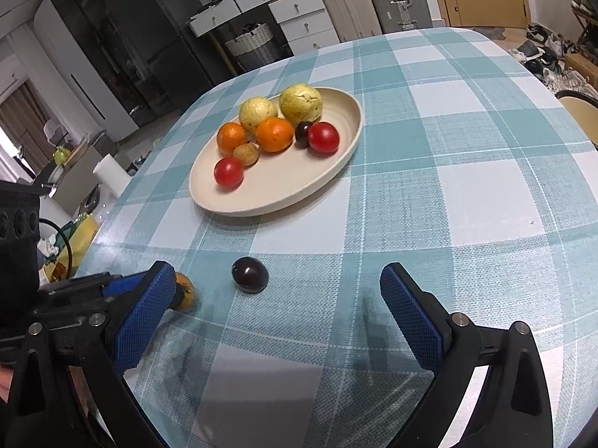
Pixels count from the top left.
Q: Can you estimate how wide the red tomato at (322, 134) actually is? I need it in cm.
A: Around 2.9 centimeters, I'd say.
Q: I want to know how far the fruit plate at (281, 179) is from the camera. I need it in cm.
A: Close to 24.1 centimeters.
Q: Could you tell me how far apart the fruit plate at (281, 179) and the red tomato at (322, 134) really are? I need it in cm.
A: I'd say 5.7 centimeters.
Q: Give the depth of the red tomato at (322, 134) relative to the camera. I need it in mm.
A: Depth: 221 millimeters.
